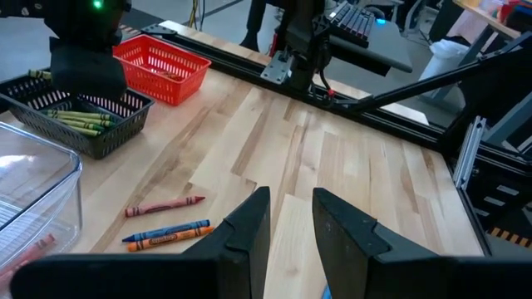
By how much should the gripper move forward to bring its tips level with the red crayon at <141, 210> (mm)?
Along where the gripper points, the separation between its tips and the red crayon at <141, 210> is 170 mm.
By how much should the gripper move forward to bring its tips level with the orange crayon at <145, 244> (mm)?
Along where the gripper points, the separation between its tips and the orange crayon at <145, 244> is 134 mm.
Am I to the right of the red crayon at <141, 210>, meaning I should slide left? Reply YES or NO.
YES
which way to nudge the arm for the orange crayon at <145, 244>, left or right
Aligning the TCP with the orange crayon at <145, 244> requires a shift to the left.
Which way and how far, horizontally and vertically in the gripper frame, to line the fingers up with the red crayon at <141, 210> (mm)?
The alignment correction needed for the red crayon at <141, 210> in the gripper's frame is 157 mm left and 114 mm down.
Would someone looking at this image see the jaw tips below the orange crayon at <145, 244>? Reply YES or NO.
NO.
